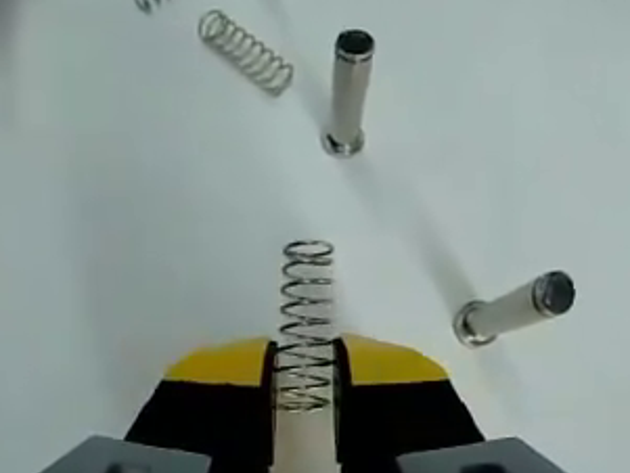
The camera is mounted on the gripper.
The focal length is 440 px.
**Question:** Please determine how far apart the spot at (409, 99) and the spot at (26, 377) are.
(a) 5.2 inches
(b) 11.4 inches
(c) 7.7 inches
**Answer:** c

**Question:** What's the range from the camera to the spot at (432, 32)?
(a) 7.7 inches
(b) 4.3 inches
**Answer:** a

**Question:** What's the depth of the spot at (178, 141) in this frame?
(a) 10.1 inches
(b) 6.8 inches
**Answer:** b

**Question:** Kindly provide the distance between the spot at (381, 208) and the spot at (432, 32).
(a) 2.6 inches
(b) 8.8 inches
(c) 5.9 inches
(d) 3.9 inches
**Answer:** d

**Question:** Report the point-to-point distance between the spot at (371, 252) and the spot at (197, 308).
(a) 2.6 inches
(b) 4.1 inches
**Answer:** a

**Question:** From this vantage point, how far off is the spot at (371, 252)?
(a) 6.3 inches
(b) 9.4 inches
(c) 14.1 inches
(d) 4.2 inches
**Answer:** a

**Question:** Which one is more in the foreground, the spot at (409, 99) or the spot at (26, 377)?
(a) the spot at (26, 377)
(b) the spot at (409, 99)
**Answer:** a

**Question:** What's the depth of the spot at (197, 308) in this frame?
(a) 6.0 inches
(b) 3.5 inches
**Answer:** a

